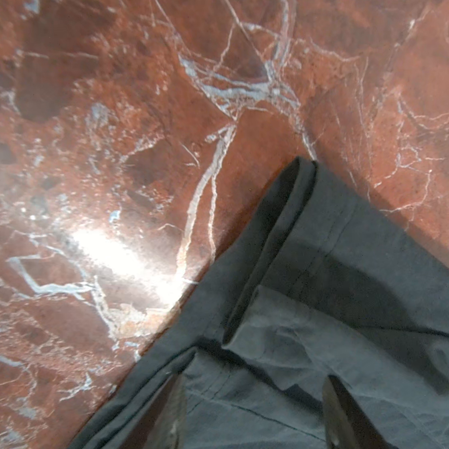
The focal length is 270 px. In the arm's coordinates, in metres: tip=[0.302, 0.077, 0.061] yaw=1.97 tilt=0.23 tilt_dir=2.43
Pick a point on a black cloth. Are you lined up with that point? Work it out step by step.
Black cloth: at (324, 296)
Where the gripper would land: (236, 313)
Offset right in the image ≈ 0.048 m
Offset up in the image ≈ 0.003 m
Image right, in the arm's axes = (cos(yaw), sin(yaw)) = (cos(1.97), sin(1.97)) = (-0.389, 0.921)
Image up, in the arm's axes = (-sin(yaw), cos(yaw)) = (-0.921, -0.389)
Move = offset right · image right + offset up · image up = 0.048 · (-0.389, 0.921) + 0.003 · (-0.921, -0.389) = (-0.021, 0.043) m
Target = tip + move = (0.302, 0.077) + (-0.021, 0.043) = (0.281, 0.120) m
Distance to move = √((-0.021)² + 0.043²) = 0.048 m
Lined up (within 0.02 m)? 0.048 ≥ 0.02, so no
